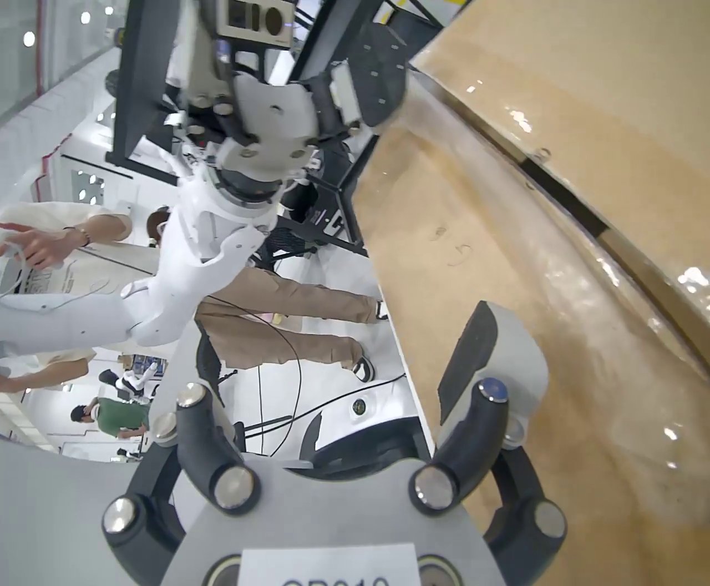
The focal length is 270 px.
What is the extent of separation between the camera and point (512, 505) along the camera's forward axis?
67mm

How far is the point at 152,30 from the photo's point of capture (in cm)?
43.3

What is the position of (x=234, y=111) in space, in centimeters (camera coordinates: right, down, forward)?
(-6.6, -10.5, 15.6)

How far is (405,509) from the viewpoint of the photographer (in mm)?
53

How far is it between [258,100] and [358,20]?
18.48 inches

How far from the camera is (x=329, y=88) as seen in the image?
0.188m

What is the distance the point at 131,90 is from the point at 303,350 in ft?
2.881

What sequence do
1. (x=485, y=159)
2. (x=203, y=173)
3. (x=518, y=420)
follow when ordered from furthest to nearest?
(x=203, y=173)
(x=485, y=159)
(x=518, y=420)

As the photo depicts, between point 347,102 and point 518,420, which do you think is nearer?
point 518,420

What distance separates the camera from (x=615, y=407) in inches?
3.78

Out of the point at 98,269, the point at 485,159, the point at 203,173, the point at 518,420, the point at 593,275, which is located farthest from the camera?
the point at 98,269

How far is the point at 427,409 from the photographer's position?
159mm

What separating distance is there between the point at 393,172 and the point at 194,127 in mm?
155

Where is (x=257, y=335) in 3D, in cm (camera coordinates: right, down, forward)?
(-29.5, 16.7, 91.2)

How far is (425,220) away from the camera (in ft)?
0.633

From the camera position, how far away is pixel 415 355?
177mm

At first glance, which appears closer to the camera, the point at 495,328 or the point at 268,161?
the point at 495,328

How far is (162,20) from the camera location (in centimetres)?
45.9

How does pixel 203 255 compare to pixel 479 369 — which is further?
pixel 203 255

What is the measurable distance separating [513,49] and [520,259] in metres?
0.140

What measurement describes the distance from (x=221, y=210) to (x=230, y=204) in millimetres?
15

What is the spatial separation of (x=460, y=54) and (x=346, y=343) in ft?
3.510

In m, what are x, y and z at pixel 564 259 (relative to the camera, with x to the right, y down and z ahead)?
(0.101, -0.012, 0.118)
